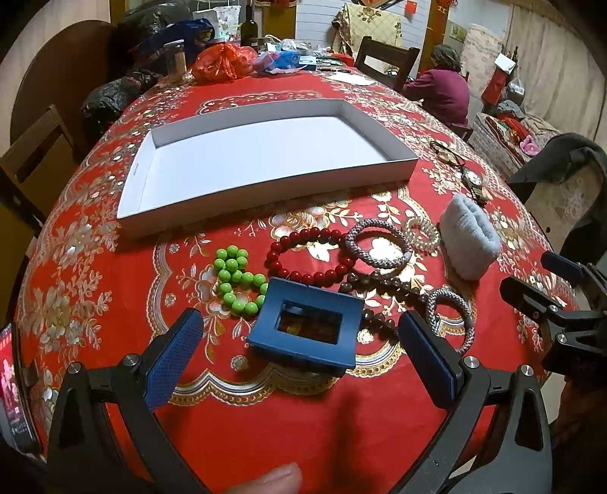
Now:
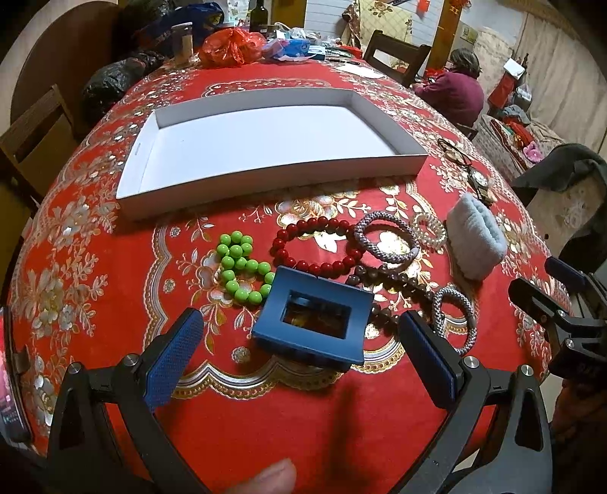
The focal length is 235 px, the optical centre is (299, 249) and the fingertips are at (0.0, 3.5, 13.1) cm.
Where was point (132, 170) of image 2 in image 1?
[131, 190]
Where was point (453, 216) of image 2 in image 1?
[445, 217]
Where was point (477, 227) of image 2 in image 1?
[469, 227]
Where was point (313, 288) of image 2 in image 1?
[305, 297]
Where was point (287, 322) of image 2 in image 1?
[281, 331]
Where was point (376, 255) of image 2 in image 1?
[367, 262]
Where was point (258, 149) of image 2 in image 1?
[253, 163]
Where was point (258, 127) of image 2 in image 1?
[252, 143]
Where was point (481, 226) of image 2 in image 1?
[473, 226]
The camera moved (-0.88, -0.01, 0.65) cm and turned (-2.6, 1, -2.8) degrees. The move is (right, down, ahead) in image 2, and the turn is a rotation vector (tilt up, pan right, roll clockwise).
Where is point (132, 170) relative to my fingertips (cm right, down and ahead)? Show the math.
Match in image 1: (131, 190)
Lens distortion: too large to triangulate
Depth ≈ 19.6 cm
Right of the camera ≈ -18.2 cm
Down from the camera ≈ -8.5 cm
From the fingertips = (right, down, depth) - fingertips = (-18.2, -8.5, 19.6) - (0.0, 3.5, 13.1) = (-18.2, -12.0, 6.5) cm
Would closing now pinch that exact spot? no
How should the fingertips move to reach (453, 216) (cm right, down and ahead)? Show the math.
Match in image 1: (445, 217)
Lens distortion: too large to triangulate
Depth ≈ 20.0 cm
Right of the camera ≈ 15.6 cm
Down from the camera ≈ -3.4 cm
From the fingertips = (right, down, depth) - fingertips = (15.6, -3.4, 20.0) - (0.0, 3.5, 13.1) = (15.6, -6.9, 6.9) cm
Would closing now pinch that exact spot? no
